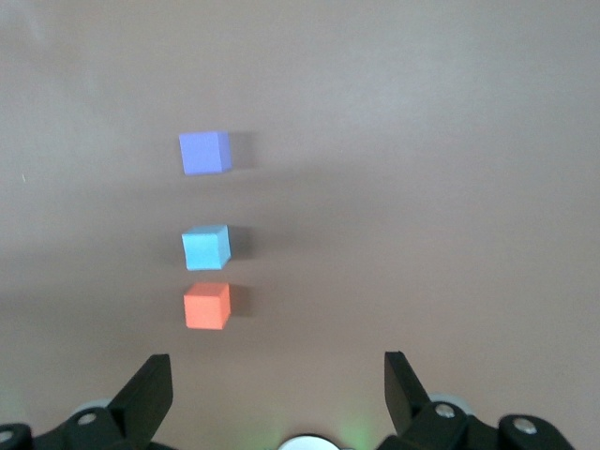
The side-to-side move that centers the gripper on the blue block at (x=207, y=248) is 13.7 cm left.
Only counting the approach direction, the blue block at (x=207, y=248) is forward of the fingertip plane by 41.8 cm.
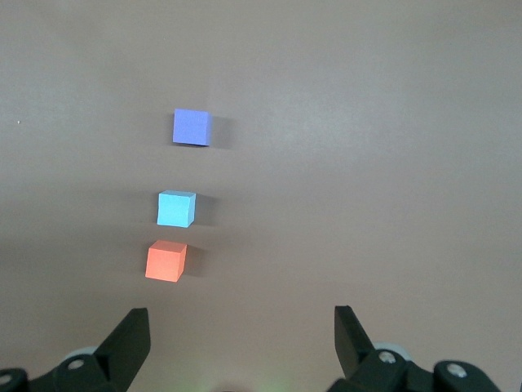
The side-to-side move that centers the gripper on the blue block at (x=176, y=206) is 14.5 cm left.
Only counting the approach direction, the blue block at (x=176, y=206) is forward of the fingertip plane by 42.4 cm.
